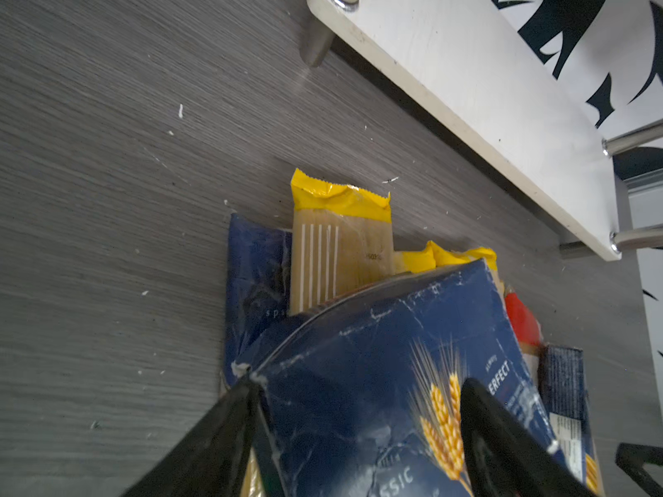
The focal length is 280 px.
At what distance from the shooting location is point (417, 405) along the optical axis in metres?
0.12

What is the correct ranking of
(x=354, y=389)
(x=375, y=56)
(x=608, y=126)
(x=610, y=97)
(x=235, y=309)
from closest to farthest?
(x=354, y=389), (x=235, y=309), (x=375, y=56), (x=610, y=97), (x=608, y=126)

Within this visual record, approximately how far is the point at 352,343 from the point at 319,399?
0.072 feet

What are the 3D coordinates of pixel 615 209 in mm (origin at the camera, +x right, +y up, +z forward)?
(427, 54, 380)

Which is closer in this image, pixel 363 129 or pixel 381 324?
pixel 381 324

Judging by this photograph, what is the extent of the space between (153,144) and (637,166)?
96.0cm

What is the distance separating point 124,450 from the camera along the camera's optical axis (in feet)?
0.55

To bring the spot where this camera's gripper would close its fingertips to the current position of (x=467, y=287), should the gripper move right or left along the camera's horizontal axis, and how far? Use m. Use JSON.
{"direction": "right", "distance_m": 0.065}

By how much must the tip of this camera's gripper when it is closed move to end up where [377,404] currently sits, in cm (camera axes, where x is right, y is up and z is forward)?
(1.1, -0.9, 1.4)

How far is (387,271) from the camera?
0.21 m

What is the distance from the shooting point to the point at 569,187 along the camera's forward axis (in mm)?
322

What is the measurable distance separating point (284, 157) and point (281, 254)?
0.09 meters

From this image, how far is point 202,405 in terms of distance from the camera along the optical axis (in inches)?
7.24

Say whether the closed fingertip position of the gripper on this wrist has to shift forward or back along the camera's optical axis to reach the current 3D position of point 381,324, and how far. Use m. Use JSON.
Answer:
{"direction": "forward", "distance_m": 0.022}

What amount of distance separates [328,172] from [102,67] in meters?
0.16

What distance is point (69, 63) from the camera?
18.3 centimetres

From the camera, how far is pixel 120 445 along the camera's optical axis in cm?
16.6

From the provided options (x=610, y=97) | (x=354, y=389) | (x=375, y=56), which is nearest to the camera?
(x=354, y=389)

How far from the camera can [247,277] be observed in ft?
0.58

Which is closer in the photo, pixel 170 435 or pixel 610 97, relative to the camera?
pixel 170 435

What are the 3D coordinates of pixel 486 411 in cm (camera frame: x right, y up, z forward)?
(4.2, -4.1, 7.3)

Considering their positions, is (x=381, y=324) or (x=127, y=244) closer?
(x=381, y=324)

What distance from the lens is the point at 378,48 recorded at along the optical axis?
0.706 ft

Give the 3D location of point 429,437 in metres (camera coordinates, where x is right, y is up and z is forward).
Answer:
(0.042, -0.074, 0.116)

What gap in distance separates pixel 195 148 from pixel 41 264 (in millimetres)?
104

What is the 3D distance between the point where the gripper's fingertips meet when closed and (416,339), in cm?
4.3

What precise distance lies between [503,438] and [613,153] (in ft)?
1.83
